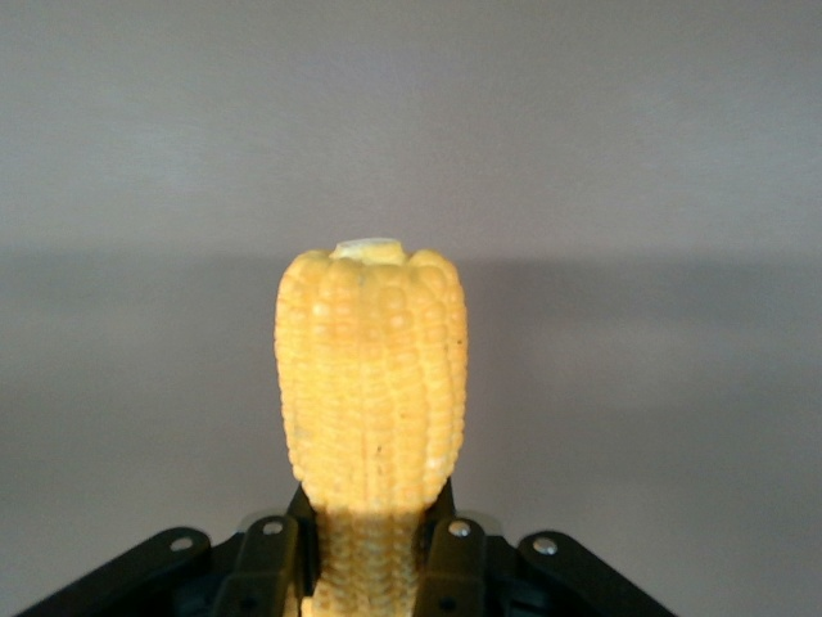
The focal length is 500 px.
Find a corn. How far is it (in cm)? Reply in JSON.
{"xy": [369, 328], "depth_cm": 11.2}
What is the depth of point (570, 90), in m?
0.213
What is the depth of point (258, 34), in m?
0.215
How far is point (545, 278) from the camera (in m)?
0.230
